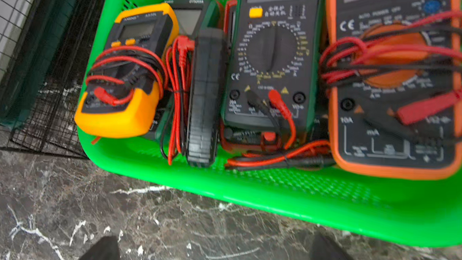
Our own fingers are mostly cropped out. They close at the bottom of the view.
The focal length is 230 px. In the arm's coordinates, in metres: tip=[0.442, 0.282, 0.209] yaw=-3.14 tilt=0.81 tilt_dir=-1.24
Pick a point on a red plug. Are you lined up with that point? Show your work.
Red plug: pixel (415, 111)
Going straight down, the gripper lands at: (266, 214)
Error right in the picture ≈ 0.111 m
Error up in the picture ≈ 0.070 m
Picture right, in the arm's axes = (cos(yaw), sin(yaw)) = (cos(-3.14), sin(-3.14)) = (-1.000, -0.002)
Picture up, in the arm's axes = (-sin(yaw), cos(yaw)) = (0.002, -1.000)
Move = error right × picture right + error up × picture up = 0.111 × (-1.000, -0.002) + 0.070 × (0.002, -1.000) = (-0.111, -0.070) m
Target = tip + move = (0.442, 0.282) + (-0.111, -0.070) = (0.331, 0.212) m
Length of the move = √((-0.111)² + (-0.070)²) = 0.131 m
Lined up (within 0.02 m)? 0.131 ≥ 0.02, so no
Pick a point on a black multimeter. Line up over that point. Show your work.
Black multimeter: pixel (274, 55)
Going straight down, the gripper lands at: (266, 214)
Error right in the picture ≈ 0.025 m
Error up in the picture ≈ 0.132 m
Picture right, in the arm's axes = (cos(yaw), sin(yaw)) = (cos(-3.14), sin(-3.14)) = (-1.000, -0.002)
Picture up, in the arm's axes = (-sin(yaw), cos(yaw)) = (0.002, -1.000)
Move = error right × picture right + error up × picture up = 0.025 × (-1.000, -0.002) + 0.132 × (0.002, -1.000) = (-0.025, -0.132) m
Target = tip + move = (0.442, 0.282) + (-0.025, -0.132) = (0.417, 0.150) m
Length of the move = √((-0.025)² + (-0.132)²) = 0.134 m
Lined up already (within 0.02 m)? 0.134 ≥ 0.02, so no
